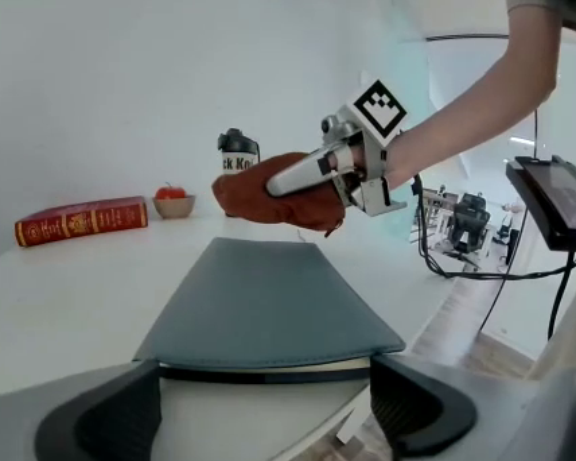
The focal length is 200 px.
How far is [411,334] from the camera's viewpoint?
0.143 metres

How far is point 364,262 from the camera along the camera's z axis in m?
0.296

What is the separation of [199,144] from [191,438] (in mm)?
656

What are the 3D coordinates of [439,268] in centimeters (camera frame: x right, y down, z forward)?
(24.9, 5.4, 29.5)

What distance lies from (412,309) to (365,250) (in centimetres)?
17.9

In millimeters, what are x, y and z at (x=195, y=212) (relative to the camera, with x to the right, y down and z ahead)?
(-269, -60, 565)

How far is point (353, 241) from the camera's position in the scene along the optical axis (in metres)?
0.401

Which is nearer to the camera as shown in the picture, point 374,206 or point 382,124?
point 382,124

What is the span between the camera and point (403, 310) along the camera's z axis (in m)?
0.179

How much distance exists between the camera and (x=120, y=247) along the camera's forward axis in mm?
252

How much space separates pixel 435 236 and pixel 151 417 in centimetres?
344.3

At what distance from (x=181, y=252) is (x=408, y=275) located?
0.324 meters

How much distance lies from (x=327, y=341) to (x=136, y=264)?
0.771 feet

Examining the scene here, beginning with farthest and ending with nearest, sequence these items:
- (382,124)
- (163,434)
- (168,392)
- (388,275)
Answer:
(388,275) > (382,124) > (168,392) > (163,434)

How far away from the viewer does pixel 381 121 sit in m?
0.212

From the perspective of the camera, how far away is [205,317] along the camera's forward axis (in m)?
0.097

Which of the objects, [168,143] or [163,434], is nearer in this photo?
[163,434]

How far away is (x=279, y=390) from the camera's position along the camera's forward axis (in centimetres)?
8.6

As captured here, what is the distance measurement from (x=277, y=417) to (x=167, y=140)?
642 millimetres

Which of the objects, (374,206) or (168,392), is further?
(374,206)

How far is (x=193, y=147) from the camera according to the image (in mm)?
552

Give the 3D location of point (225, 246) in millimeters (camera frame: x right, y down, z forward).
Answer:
(-62, 15, 196)

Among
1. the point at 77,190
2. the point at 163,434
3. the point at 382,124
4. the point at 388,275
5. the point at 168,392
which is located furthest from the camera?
the point at 77,190
